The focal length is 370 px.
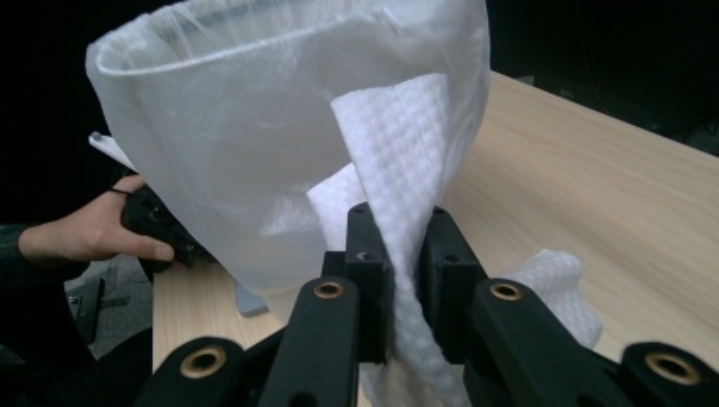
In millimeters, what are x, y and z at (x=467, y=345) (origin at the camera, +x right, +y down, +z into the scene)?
(22, 29, 74)

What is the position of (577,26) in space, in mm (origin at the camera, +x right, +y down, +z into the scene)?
(841, -682, 1408)

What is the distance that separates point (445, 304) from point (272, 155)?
13.1 cm

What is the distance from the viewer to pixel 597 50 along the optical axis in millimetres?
1372

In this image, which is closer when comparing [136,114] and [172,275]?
[136,114]

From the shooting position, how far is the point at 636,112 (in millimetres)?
1385

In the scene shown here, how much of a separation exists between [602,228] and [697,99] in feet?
4.466

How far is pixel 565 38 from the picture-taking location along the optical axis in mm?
1460

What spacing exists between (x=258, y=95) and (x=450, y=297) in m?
0.130

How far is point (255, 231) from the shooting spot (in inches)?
8.05

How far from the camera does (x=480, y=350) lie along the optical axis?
0.224ft

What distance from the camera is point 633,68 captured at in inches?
52.02

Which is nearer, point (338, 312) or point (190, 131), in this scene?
point (338, 312)

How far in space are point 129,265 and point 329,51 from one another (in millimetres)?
1644

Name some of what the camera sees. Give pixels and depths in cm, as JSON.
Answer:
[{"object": "towel", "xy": [399, 144], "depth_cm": 9.3}, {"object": "bin", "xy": [255, 160], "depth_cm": 18.3}]

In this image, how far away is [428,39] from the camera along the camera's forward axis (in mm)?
167

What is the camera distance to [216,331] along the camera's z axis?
33.9 centimetres

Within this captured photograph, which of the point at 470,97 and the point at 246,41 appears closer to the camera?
the point at 470,97
